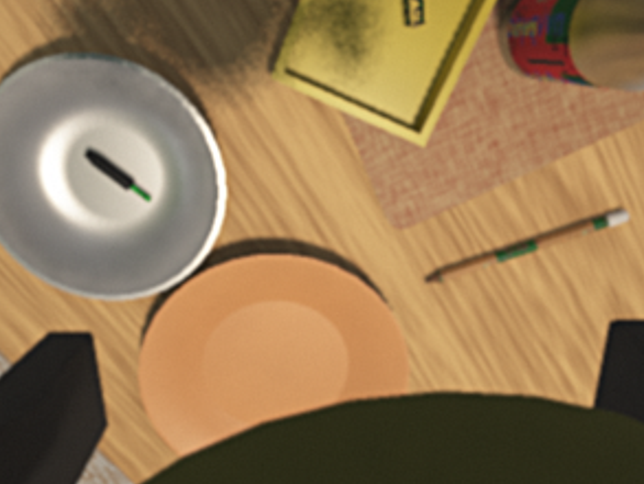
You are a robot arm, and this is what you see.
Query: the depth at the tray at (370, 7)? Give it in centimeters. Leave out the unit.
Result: 33.6
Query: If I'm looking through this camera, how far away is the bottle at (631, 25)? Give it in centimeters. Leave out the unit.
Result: 23.4
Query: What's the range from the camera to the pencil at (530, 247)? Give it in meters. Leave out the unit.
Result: 0.385
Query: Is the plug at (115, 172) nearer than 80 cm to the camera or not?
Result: Yes
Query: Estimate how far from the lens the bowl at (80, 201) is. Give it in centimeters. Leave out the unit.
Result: 35.6
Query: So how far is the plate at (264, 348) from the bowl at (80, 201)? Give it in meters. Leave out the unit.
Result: 0.153
